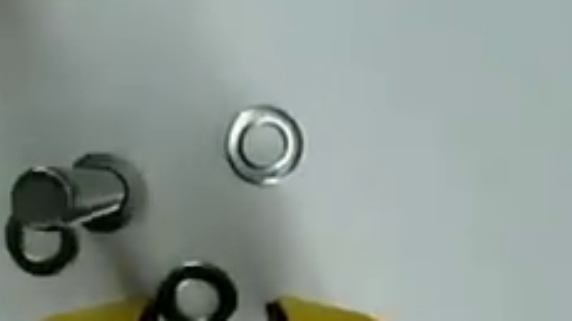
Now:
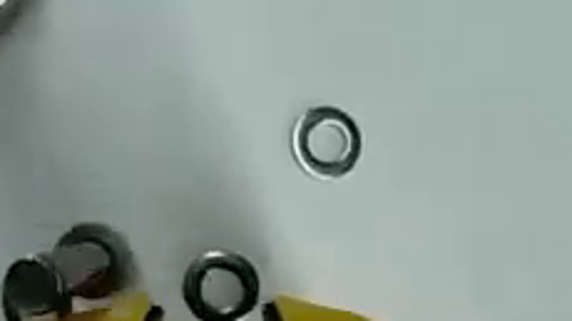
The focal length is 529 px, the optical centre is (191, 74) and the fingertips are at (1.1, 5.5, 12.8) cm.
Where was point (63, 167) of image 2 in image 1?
[67, 97]
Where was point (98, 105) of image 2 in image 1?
[102, 30]
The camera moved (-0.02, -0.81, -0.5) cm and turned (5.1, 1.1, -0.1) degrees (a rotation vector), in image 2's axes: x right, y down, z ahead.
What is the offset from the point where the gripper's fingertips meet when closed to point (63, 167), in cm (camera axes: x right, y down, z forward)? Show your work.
Same point in image 1: (67, 97)
Lens distortion: too large to triangulate
Depth by eye ≈ 13.5 cm
Right of the camera ≈ -3.4 cm
Down from the camera ≈ 2.5 cm
From the fingertips = (right, down, depth) − fingertips = (-3.4, 2.5, 13.5) − (1.1, 5.5, 12.8) = (-4.5, -3.0, 0.7) cm
Between the fingers? no
